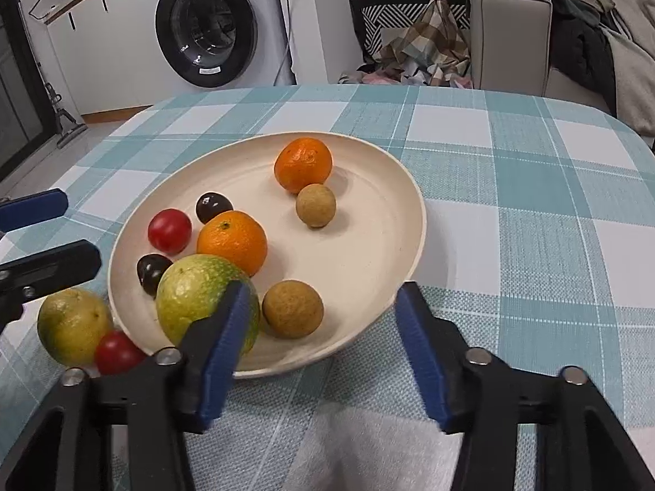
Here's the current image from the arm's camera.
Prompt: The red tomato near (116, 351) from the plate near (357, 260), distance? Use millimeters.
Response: ~141 millimeters

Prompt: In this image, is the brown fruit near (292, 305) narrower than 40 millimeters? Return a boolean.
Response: true

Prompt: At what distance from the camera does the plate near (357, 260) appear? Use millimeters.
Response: ~193 millimeters

